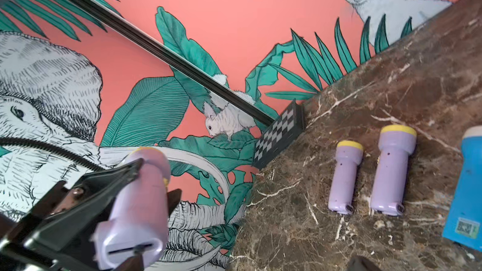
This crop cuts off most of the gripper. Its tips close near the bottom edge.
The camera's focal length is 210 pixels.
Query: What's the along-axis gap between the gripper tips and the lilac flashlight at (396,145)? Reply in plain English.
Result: 8 inches more.
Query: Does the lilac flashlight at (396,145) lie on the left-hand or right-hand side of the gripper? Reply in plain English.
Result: From what I can see, right.
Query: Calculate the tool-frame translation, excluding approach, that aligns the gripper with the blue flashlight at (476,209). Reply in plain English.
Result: To center the blue flashlight at (476,209) on the tool axis, the gripper moves 9 inches to the right and 2 inches down.
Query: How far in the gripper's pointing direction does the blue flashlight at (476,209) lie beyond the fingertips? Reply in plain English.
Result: Still 4 inches.
